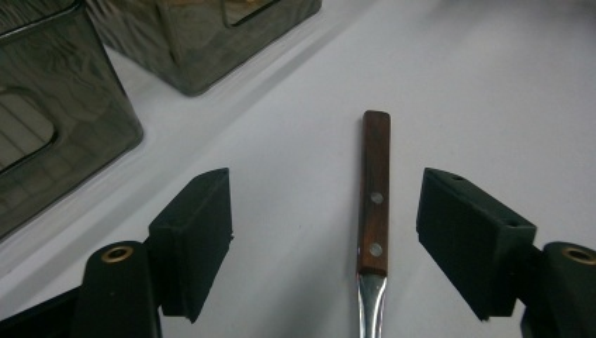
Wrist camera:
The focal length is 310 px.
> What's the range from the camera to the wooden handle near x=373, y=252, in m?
0.135 m
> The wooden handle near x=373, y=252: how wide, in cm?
1.3 cm
